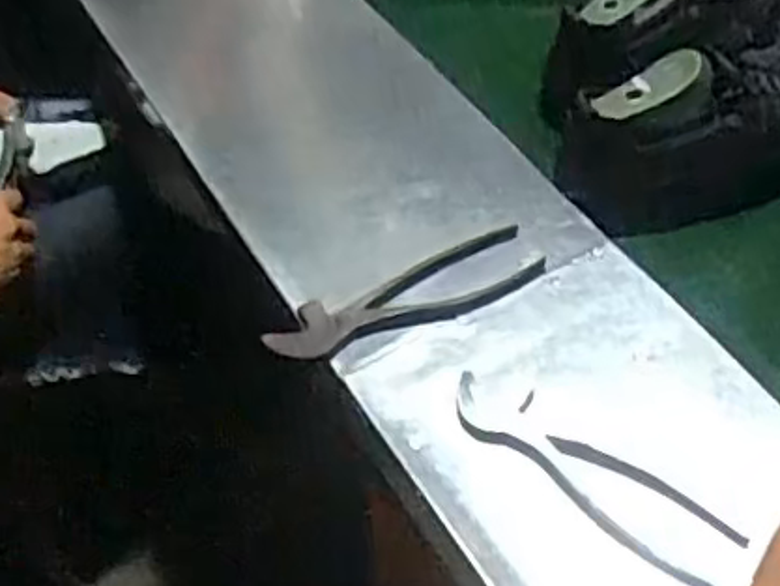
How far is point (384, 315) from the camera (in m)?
0.750
